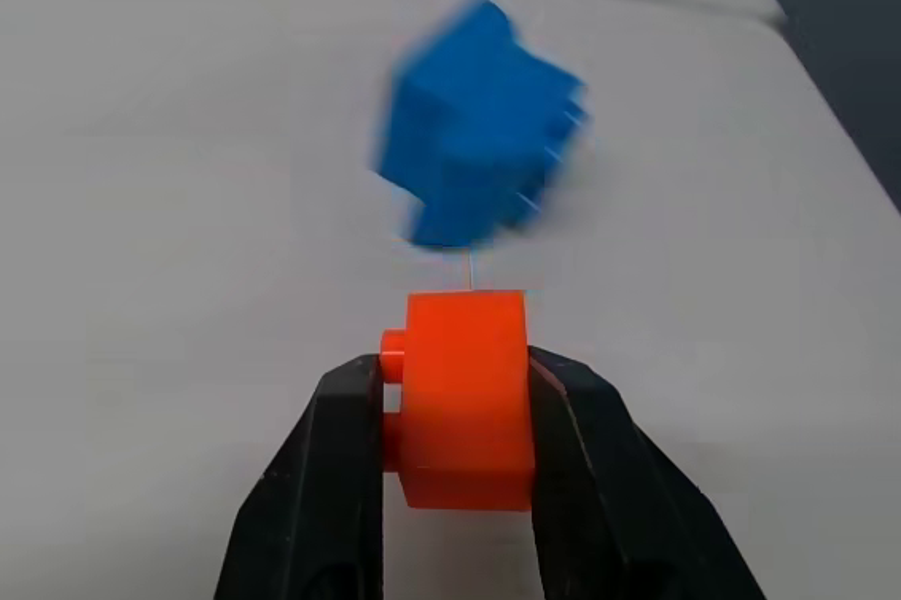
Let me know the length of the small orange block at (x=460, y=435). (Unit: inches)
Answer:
1.2 inches
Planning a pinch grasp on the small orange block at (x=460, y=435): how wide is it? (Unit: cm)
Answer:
1.7 centimeters
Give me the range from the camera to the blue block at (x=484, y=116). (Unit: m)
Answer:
0.151 meters
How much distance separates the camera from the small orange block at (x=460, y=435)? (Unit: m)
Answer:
0.084 meters
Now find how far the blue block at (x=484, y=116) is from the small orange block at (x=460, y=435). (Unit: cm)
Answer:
9.4 centimeters
